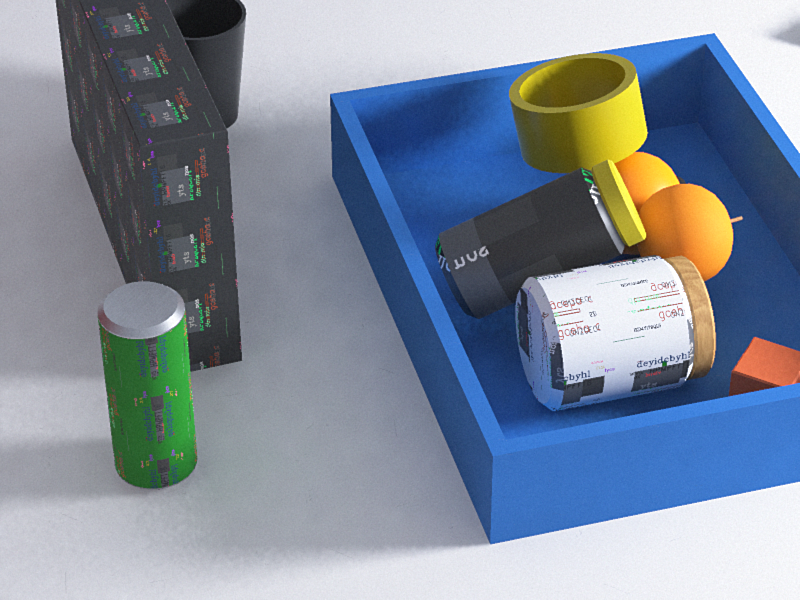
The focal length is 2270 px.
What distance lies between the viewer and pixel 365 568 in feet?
4.568

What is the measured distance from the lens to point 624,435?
138.0 cm

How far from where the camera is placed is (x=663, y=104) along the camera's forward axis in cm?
173.4

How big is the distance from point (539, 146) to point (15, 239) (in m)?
0.386

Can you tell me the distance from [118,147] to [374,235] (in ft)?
0.650

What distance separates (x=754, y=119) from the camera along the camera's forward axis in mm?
1640

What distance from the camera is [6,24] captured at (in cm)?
187.2

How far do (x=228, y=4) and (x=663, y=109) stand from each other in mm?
342

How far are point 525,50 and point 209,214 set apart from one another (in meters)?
0.466

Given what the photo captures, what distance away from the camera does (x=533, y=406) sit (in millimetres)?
1502

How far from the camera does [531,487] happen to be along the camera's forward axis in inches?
54.57

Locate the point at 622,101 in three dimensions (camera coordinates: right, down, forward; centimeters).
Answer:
(15.5, -13.8, 158.0)

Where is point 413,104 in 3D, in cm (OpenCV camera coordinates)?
(1.0, -14.4, 167.0)

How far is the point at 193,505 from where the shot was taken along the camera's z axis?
4.710 feet

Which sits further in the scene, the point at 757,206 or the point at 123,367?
the point at 757,206

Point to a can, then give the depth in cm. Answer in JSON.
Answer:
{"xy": [148, 384], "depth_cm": 138.5}

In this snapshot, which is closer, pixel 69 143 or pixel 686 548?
pixel 686 548

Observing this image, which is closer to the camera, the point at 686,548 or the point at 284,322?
the point at 686,548
